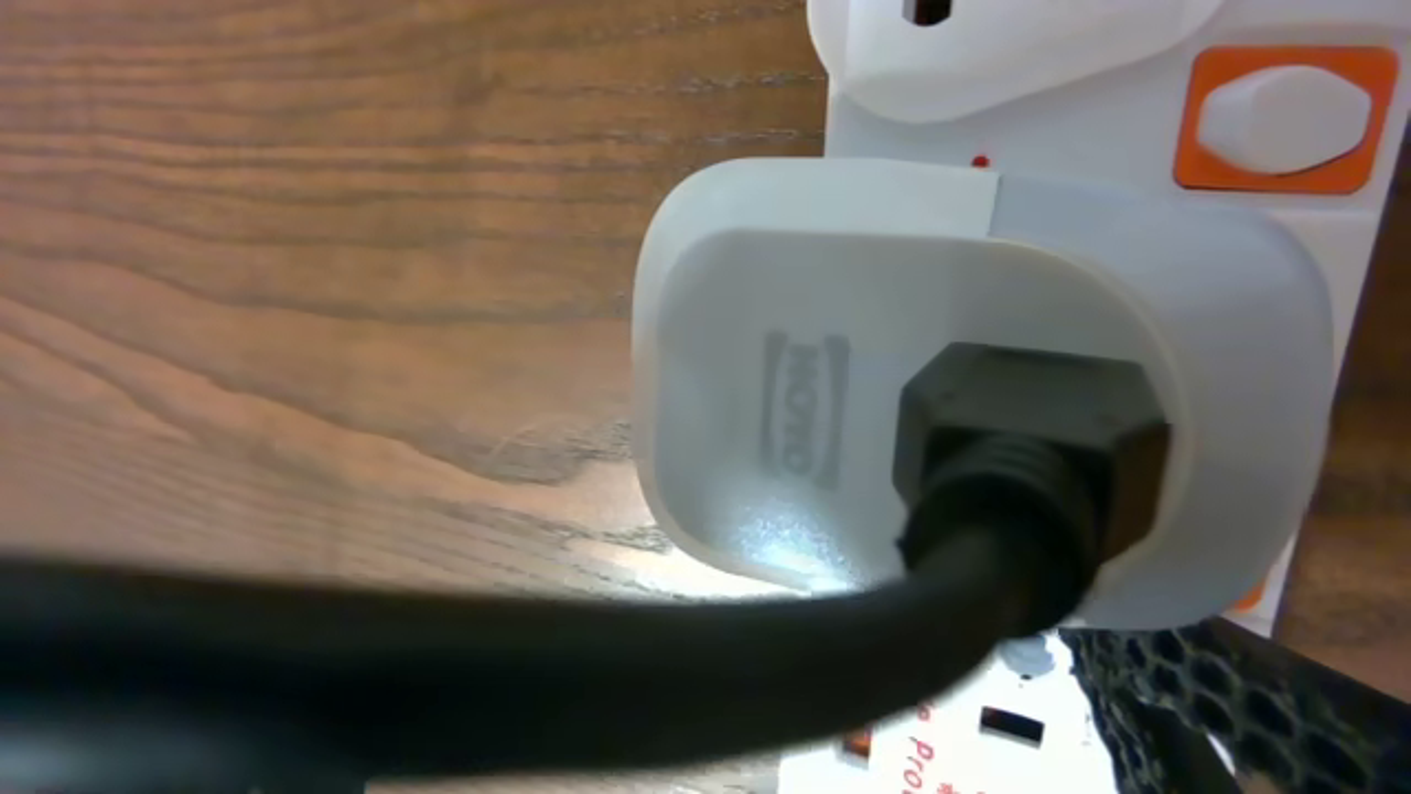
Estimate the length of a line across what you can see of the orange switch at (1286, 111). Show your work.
Actual size ≈ 1.5 cm
Edges: (1283, 190), (1289, 47)
Size in pixels = √((1289 − 1283)² + (190 − 47)²) = 143 px
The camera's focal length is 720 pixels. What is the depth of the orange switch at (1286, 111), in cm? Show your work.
Distance from the camera = focal length × actual size / size in pixels = 720 × 1.5 / 143 = 7.6 cm
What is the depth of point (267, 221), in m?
0.185
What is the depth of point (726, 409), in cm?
7.9
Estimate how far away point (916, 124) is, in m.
0.092
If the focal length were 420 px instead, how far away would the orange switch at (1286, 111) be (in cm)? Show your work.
Distance from the camera = focal length × actual size / size in pixels = 420 × 1.5 / 143 = 4.4 cm
